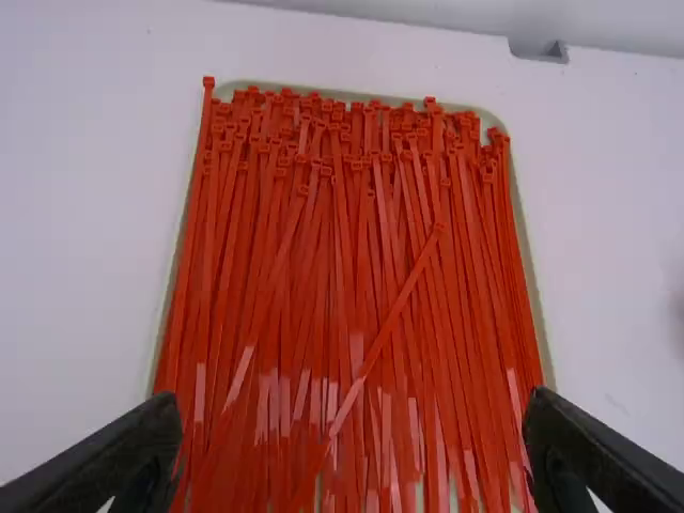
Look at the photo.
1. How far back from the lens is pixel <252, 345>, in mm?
262
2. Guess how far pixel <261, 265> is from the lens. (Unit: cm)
28.8
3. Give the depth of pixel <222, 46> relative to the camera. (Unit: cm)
38.2
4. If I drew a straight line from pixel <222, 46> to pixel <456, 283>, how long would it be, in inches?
11.8
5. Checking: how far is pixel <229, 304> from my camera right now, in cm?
27.4
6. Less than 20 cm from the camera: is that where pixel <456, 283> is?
Nope
